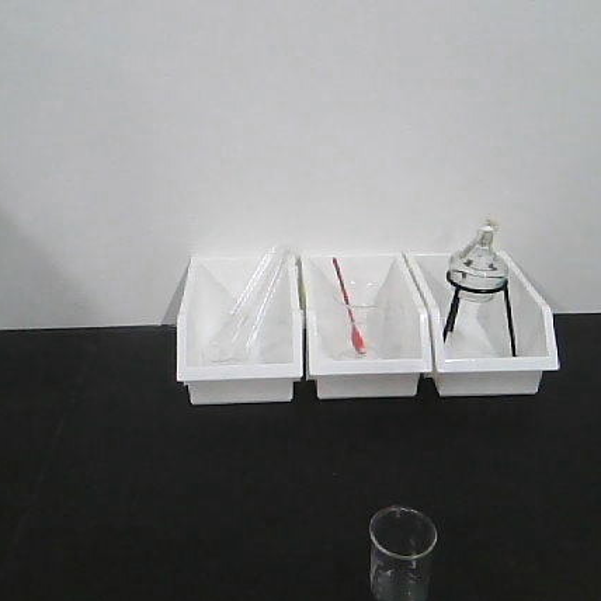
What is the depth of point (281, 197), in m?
0.998
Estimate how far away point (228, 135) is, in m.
0.957
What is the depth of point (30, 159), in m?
0.959
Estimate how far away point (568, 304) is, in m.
1.104
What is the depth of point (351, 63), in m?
0.927
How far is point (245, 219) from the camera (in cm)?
100.8
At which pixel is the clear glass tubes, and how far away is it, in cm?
(246, 299), 103.4 cm
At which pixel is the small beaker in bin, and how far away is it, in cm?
(360, 322), 99.7 cm
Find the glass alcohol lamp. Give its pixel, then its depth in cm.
(479, 263), 91.7 cm
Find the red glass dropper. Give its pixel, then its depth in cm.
(357, 336), 98.4 cm
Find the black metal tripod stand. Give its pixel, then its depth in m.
(451, 318), 1.051 m
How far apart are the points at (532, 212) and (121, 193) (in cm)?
60.2
